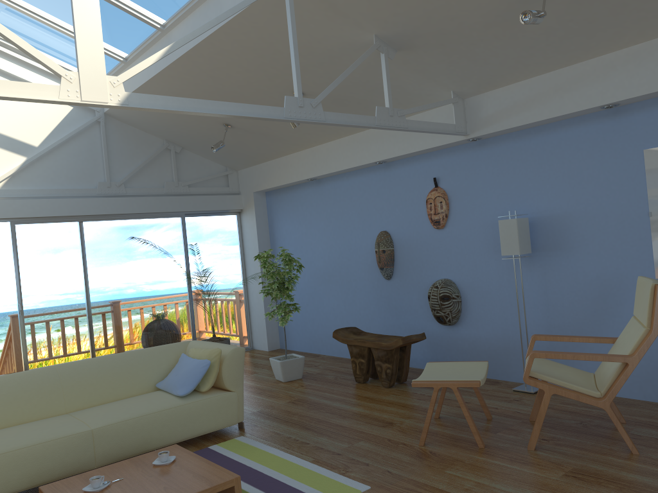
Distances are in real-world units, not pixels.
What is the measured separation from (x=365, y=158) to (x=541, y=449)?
3483 millimetres

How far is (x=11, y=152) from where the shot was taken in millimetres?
6342

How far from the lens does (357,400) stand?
4.99m

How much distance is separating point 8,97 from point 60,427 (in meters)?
2.14

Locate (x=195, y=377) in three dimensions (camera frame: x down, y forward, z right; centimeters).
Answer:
(98, 427, -100)

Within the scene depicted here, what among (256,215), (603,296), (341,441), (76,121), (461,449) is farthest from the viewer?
(256,215)

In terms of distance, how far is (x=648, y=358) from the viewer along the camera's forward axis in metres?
4.20

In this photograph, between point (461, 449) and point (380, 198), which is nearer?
point (461, 449)

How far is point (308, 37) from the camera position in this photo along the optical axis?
459 centimetres

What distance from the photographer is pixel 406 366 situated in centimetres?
535

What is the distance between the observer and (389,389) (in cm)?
523

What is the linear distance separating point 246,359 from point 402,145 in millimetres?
3509

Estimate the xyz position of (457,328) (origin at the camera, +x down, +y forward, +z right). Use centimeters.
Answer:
(80, 555, 125)

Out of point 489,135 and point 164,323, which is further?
point 164,323

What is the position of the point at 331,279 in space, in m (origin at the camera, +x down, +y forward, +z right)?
(0.40, 6.97, 0.04)

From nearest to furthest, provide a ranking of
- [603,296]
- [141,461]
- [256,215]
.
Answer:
[141,461]
[603,296]
[256,215]

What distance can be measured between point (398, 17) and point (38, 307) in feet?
16.3

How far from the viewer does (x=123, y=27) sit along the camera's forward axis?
5594 mm

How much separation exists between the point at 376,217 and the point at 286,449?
3.03 m

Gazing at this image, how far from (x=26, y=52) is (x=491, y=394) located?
4.11m

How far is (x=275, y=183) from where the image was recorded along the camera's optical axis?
291 inches

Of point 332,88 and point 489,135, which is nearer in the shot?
point 332,88

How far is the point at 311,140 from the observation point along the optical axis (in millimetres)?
6576
